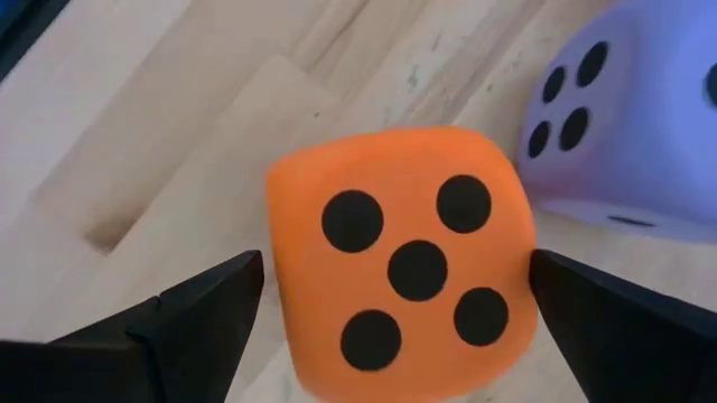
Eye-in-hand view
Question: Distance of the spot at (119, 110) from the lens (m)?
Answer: Depth: 0.175 m.

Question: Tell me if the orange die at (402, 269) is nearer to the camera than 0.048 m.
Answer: no

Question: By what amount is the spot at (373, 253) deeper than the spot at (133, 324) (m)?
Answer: By about 0.037 m.

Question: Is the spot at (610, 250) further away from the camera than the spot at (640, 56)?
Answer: yes

